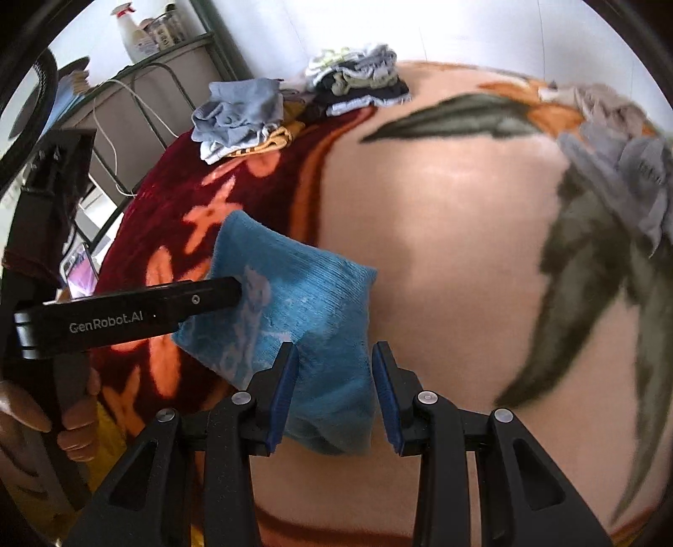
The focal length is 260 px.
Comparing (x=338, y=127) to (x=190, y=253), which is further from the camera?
(x=338, y=127)

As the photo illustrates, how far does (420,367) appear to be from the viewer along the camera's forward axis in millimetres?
128

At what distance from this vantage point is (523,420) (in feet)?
0.322

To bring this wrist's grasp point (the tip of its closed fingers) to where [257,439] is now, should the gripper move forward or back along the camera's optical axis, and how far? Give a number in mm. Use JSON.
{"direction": "back", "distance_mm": 67}

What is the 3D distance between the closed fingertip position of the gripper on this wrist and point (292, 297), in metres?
0.038

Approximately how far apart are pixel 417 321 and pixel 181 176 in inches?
15.93

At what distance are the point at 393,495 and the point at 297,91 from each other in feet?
1.570

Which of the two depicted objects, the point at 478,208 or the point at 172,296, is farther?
the point at 478,208

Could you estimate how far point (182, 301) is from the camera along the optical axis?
4.56 inches

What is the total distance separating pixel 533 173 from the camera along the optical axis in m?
0.152

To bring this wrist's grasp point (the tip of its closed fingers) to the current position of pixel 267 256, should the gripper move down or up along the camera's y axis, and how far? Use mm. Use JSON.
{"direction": "up", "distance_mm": 51}

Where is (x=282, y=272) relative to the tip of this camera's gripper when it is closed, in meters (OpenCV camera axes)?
(-0.031, -0.042, 0.011)

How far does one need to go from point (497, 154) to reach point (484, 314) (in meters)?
0.147

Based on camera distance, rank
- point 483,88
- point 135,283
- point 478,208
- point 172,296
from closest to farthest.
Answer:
point 172,296, point 478,208, point 135,283, point 483,88

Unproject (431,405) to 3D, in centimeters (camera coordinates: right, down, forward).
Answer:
(3.0, 3.9, 7.1)

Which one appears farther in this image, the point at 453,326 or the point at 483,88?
the point at 483,88

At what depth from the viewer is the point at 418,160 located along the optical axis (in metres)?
0.197

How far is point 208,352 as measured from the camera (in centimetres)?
14.7

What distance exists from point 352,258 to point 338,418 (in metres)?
0.103

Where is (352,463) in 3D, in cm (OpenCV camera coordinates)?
(0.9, 10.1, 11.8)

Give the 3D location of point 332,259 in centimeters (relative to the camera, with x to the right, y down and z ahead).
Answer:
(-0.2, -1.1, 13.3)

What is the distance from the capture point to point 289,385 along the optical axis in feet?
0.307

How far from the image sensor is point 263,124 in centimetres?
26.5

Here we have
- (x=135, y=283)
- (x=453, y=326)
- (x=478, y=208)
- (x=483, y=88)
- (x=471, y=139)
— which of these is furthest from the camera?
(x=483, y=88)

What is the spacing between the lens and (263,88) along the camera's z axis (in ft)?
0.886

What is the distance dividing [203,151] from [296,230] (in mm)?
234
